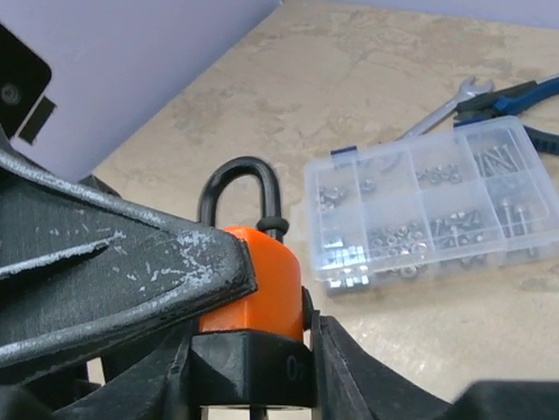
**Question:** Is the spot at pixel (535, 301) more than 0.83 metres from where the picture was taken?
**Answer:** No

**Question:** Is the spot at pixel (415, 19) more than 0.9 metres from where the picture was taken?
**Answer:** No

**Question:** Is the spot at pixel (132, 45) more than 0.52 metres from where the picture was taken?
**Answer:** Yes

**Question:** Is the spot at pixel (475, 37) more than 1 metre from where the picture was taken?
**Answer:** No

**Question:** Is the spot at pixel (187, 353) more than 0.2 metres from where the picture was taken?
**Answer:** No

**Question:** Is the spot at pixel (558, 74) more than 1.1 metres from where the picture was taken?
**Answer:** No

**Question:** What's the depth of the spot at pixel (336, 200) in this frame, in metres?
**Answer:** ~0.446 metres

